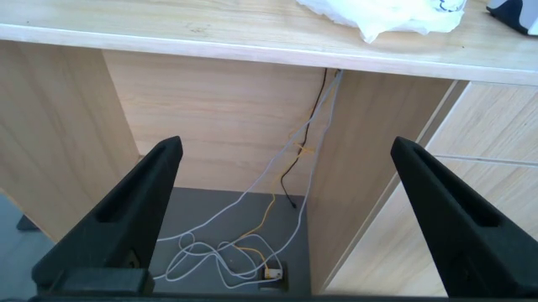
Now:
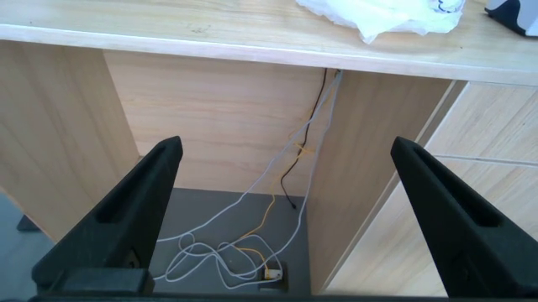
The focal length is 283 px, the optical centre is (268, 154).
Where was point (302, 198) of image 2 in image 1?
[302, 197]
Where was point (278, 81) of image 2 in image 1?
[278, 80]
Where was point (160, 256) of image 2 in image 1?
[160, 255]
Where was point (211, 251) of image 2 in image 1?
[211, 250]
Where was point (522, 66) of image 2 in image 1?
[524, 66]
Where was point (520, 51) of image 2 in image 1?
[523, 51]
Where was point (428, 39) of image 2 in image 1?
[429, 38]
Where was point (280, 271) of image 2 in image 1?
[280, 270]
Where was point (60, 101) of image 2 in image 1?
[59, 100]
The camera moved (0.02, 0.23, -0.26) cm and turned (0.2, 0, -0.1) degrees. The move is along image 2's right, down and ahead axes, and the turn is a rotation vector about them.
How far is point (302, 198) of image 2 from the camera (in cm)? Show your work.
Match in image 1: (302, 197)
Lens distortion: small
With the camera's turn undone = (302, 197) rotated by (-0.2, 0, 0.1) degrees = (302, 198)
Parallax in x = 302 − 302 = 0 px, too small to triangulate
Depth by eye ≈ 136.1 cm
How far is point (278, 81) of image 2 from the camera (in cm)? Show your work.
Match in image 1: (278, 80)
Lens distortion: small
With the camera's turn undone = (278, 80) rotated by (-0.2, 0, 0.1) degrees = (278, 81)
Parallax in x = 278 − 278 = 0 px, too small to triangulate
Depth by eye ≈ 93.3 cm
